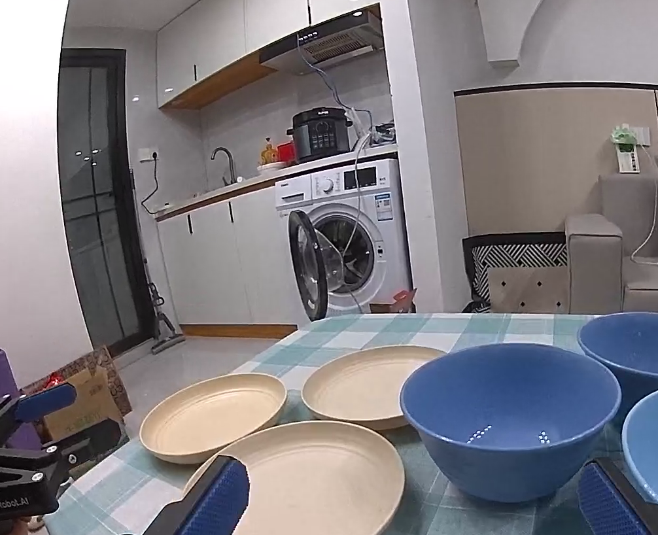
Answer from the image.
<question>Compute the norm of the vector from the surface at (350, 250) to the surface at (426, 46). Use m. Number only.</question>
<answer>1.00</answer>
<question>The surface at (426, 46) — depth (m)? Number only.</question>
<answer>1.58</answer>
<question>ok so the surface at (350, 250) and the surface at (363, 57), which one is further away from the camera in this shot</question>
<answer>surface at (363, 57)</answer>
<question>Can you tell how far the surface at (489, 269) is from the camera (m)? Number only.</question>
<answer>1.98</answer>
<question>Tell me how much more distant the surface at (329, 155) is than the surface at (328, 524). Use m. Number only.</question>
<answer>1.61</answer>
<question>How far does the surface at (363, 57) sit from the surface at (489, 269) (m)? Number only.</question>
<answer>1.47</answer>
